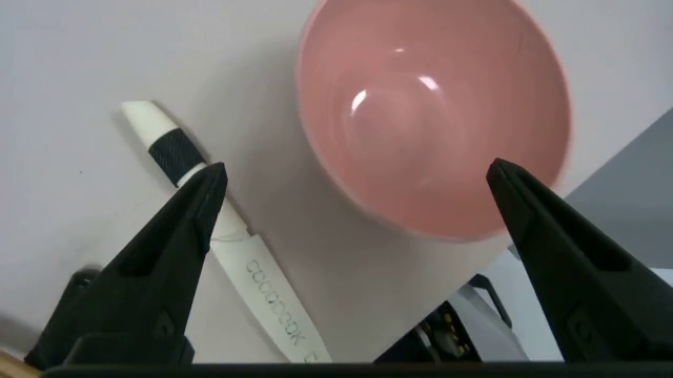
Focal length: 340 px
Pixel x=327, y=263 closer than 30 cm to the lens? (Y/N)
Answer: Y.
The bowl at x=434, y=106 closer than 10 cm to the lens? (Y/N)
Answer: N.
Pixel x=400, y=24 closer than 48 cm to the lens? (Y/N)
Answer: Y.
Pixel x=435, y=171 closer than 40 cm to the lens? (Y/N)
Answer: Y.
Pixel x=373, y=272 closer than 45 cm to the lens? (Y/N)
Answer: Y.
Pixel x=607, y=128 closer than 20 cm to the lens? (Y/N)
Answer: N.
